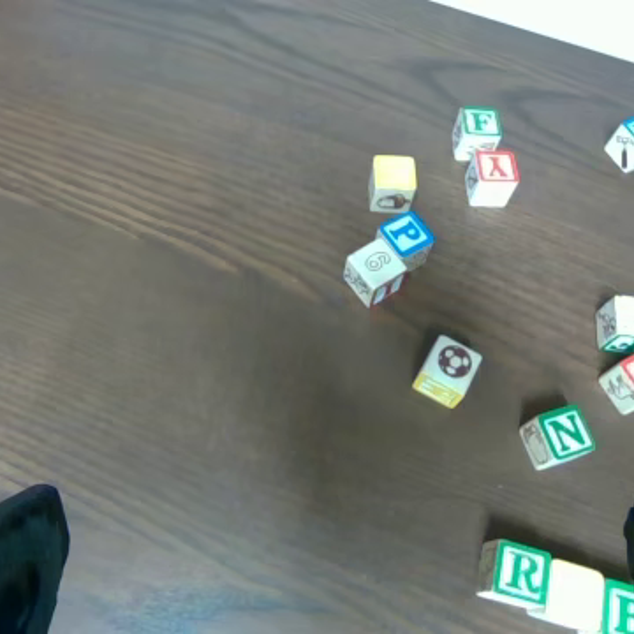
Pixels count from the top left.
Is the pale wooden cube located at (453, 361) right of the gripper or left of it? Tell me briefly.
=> Easy: right.
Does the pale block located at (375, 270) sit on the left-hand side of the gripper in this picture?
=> no
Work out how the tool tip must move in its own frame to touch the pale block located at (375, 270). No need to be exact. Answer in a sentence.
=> The fingertips will meet the pale block located at (375, 270) after a gripper-frame move of 2 cm to the right, 7 cm down and 28 cm forward.
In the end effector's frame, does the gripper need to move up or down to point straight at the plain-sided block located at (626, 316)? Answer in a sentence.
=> Move down.
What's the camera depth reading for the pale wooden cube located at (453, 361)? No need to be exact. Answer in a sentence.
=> That's 36 cm.
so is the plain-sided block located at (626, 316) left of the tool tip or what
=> no
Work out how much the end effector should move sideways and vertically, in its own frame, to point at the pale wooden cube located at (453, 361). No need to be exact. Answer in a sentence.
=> It's 7 cm to the right and 11 cm down in the gripper's frame.
